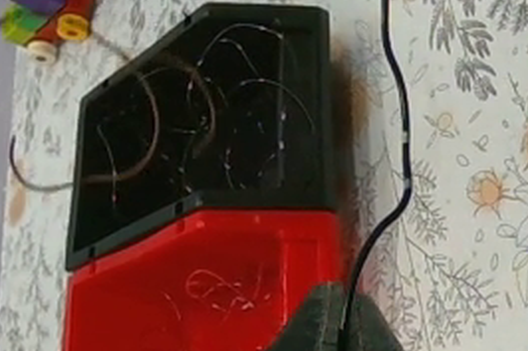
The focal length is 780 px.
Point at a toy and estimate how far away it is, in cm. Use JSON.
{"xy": [52, 2], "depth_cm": 70.9}
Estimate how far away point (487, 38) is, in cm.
38.1
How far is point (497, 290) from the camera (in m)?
0.344
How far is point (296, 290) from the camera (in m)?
0.375
